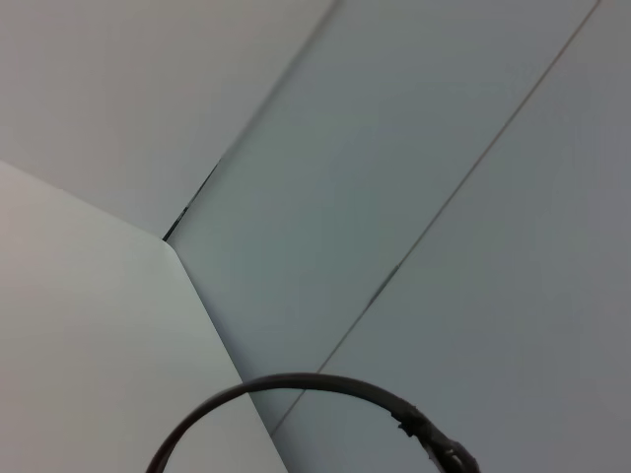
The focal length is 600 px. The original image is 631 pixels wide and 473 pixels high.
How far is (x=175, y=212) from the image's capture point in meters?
0.859

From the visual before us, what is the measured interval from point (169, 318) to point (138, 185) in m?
0.245

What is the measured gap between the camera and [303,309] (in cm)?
62.1

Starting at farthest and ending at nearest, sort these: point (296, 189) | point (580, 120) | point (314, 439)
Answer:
point (296, 189) → point (314, 439) → point (580, 120)

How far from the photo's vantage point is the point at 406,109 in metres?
0.630

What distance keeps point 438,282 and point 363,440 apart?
147 mm

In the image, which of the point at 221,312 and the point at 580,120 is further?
the point at 221,312

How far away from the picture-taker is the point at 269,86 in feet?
2.715

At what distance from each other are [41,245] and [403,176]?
0.367 m

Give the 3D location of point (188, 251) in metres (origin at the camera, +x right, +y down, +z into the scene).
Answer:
(-0.185, 0.019, 0.829)

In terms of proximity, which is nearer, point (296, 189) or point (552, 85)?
point (552, 85)

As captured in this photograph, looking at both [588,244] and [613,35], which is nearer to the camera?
[588,244]

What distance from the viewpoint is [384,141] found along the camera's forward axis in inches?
25.05

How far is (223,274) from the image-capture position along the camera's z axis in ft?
2.450

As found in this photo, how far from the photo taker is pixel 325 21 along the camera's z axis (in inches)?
31.93

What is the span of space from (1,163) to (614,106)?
2.156 feet

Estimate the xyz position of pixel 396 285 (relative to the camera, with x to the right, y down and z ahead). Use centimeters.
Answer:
(6.8, 4.3, 54.6)

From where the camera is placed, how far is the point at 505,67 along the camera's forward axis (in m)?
0.559

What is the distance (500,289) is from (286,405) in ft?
0.794

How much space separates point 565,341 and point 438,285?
4.89 inches

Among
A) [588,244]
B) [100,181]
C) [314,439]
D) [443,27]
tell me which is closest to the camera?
[588,244]

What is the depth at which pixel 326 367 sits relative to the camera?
0.566 m

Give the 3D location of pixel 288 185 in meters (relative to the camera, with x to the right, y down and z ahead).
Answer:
(-0.041, -0.064, 0.725)
